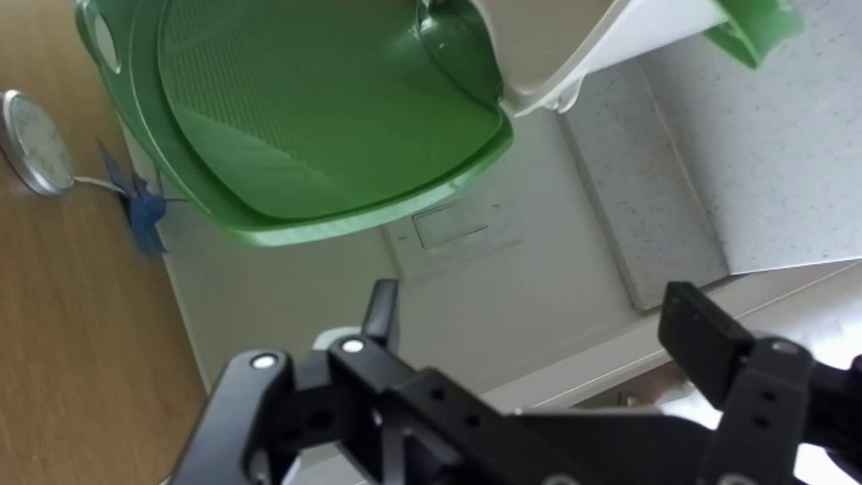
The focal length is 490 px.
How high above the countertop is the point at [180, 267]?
48.7 centimeters.

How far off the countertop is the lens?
37.3 centimeters.

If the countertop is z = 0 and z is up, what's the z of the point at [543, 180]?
14.5 centimeters.

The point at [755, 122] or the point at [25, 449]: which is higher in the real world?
The point at [25, 449].

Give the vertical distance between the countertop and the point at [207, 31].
39.6 centimeters.

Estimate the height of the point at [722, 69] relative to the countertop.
0.0 centimeters.

